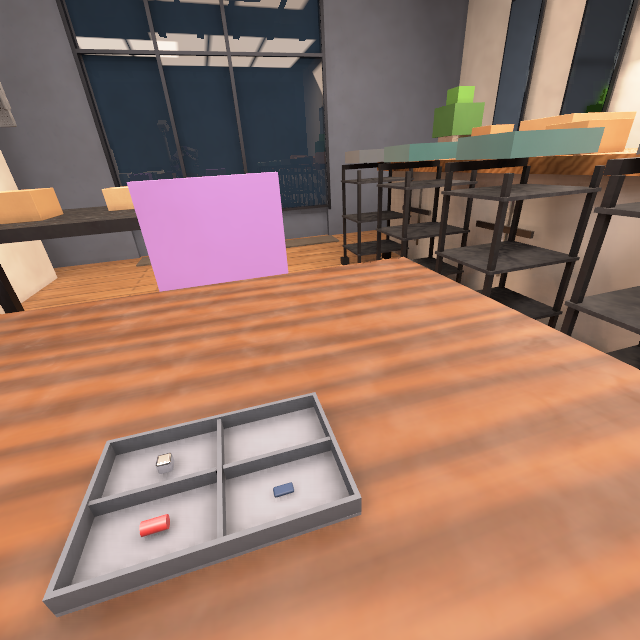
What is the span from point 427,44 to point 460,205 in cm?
286.2

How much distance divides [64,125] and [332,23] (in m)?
3.019

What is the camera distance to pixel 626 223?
1408 mm

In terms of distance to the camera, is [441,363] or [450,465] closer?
[450,465]

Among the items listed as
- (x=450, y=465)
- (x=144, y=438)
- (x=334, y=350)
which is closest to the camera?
(x=450, y=465)

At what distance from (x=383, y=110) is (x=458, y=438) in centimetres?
468.4

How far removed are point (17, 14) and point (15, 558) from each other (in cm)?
462.4

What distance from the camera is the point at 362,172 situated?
13.887 feet

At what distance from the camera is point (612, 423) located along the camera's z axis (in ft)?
0.796

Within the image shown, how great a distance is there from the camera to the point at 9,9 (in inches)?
109.99

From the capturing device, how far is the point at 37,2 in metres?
2.822

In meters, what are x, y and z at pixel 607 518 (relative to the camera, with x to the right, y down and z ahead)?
(0.164, 0.113, 0.182)

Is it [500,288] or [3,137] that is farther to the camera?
[3,137]

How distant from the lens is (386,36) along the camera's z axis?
3.669m

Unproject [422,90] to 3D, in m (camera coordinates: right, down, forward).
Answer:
(1.298, -2.905, 4.019)

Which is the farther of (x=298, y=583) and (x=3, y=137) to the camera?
(x=3, y=137)

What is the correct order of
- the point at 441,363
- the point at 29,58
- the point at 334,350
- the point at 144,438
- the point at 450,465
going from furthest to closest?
the point at 29,58 > the point at 334,350 > the point at 441,363 > the point at 144,438 > the point at 450,465

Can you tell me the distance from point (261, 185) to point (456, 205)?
1.980m

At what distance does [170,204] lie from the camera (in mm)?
879

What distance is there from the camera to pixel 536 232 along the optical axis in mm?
1827

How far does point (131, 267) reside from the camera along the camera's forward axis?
3.536 m

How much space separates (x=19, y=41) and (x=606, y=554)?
4773mm

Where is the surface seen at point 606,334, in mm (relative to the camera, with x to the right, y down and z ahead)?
(1412, 71, 1565)
